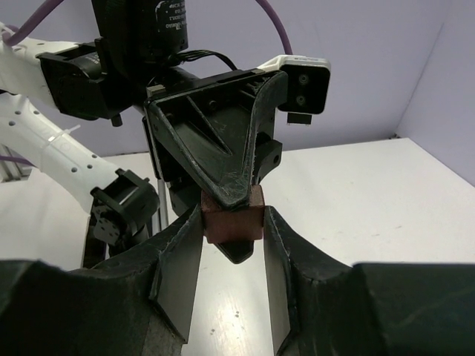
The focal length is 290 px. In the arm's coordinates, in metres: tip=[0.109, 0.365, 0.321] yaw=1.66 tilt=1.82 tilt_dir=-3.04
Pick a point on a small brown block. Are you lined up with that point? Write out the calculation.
Small brown block: at (225, 226)
Spot straight below the gripper: (232, 213)
Offset right in the image ≈ -0.003 m
Offset up in the image ≈ -0.008 m
Image right, in the arm's axes = (cos(yaw), sin(yaw)) = (cos(1.66), sin(1.66)) = (-0.089, 0.996)
Image up, in the arm's axes = (-sin(yaw), cos(yaw)) = (-0.996, -0.089)
Move = offset right · image right + offset up · image up = -0.003 · (-0.089, 0.996) + (-0.008) · (-0.996, -0.089) = (0.008, -0.002) m
New position = tip + move = (0.109, 0.365) + (0.008, -0.002) = (0.117, 0.363) m
Length of the move = √(0.008² + (-0.002)²) = 0.008 m
Lined up (within 0.02 m)? 0.008 < 0.02, so yes
